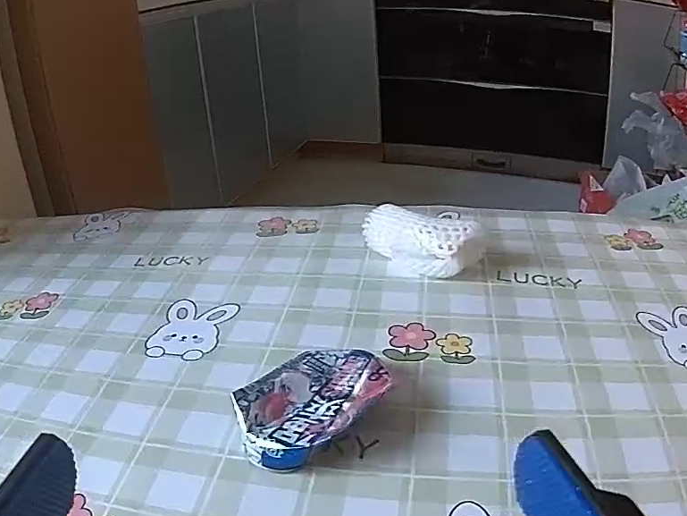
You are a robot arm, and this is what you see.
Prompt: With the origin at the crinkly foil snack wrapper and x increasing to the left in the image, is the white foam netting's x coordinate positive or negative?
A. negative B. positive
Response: A

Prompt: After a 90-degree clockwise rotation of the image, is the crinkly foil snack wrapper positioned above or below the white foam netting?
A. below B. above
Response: B

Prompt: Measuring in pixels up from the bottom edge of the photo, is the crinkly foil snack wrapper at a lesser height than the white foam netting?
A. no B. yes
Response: B

